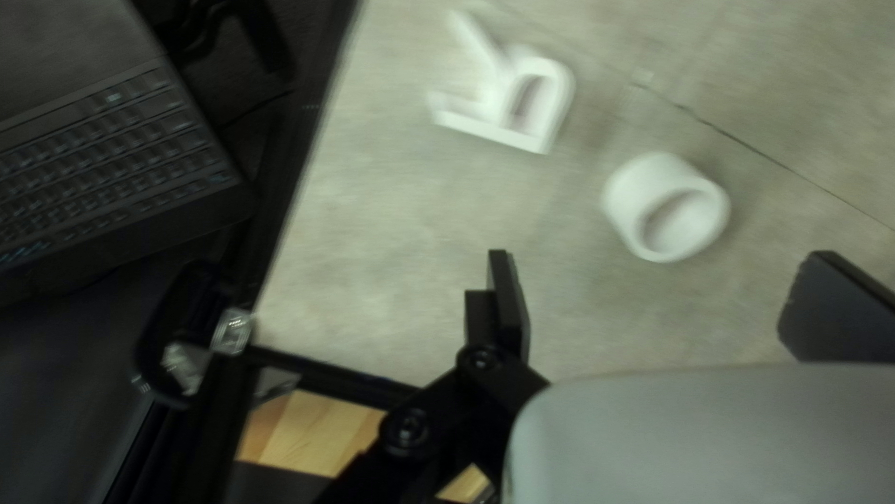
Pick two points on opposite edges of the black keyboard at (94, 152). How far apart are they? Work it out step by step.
Actual size ≈ 13.1 cm
Edges: (73, 93), (122, 227)
Size in pixels = √((122 - 73)² + (227 - 93)²) = 143 px
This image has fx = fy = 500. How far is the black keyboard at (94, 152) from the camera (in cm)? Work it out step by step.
Depth = focal length × actual size / size in pixels = 500 × 13.1 / 143 = 45.8 cm
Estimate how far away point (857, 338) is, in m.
0.124
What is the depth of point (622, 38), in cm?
30.1
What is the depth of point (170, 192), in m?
0.491
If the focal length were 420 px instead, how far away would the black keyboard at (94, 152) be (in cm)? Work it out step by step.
Depth = focal length × actual size / size in pixels = 420 × 13.1 / 143 = 38.5 cm
